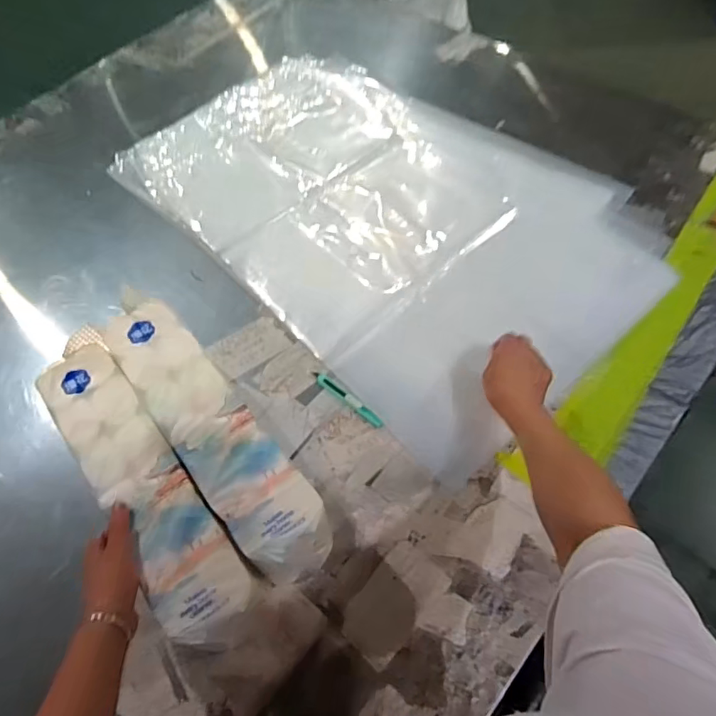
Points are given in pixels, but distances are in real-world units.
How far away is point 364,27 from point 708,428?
143.3 cm

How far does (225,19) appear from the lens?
1304 mm

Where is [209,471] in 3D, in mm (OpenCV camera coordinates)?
(-159, 121, 546)

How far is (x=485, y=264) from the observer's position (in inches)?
31.74

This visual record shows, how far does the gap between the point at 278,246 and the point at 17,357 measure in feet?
1.46

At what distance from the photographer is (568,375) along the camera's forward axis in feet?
2.33

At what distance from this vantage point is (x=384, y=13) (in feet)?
4.50

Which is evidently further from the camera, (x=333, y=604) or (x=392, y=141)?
(x=392, y=141)

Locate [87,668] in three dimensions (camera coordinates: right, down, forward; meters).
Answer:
(-0.219, 0.251, 0.406)

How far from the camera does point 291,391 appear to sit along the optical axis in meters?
0.74

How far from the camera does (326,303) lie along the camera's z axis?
0.81 meters

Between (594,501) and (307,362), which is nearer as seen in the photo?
(594,501)

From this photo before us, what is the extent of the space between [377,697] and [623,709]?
0.37m

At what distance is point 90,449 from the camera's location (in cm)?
56.8

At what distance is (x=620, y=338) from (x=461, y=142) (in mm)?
470

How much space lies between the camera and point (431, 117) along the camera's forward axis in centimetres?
103.3

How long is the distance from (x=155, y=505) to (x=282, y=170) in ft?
2.19

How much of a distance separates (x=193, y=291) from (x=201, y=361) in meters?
0.27

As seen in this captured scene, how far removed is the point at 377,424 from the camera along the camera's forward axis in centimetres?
70.0

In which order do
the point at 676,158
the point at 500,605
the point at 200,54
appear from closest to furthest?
the point at 500,605 < the point at 676,158 < the point at 200,54

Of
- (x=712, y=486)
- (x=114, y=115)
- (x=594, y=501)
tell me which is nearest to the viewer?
(x=594, y=501)

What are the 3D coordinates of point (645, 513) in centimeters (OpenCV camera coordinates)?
(85.5, 46.4, 153.2)

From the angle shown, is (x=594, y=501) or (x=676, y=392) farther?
(x=676, y=392)
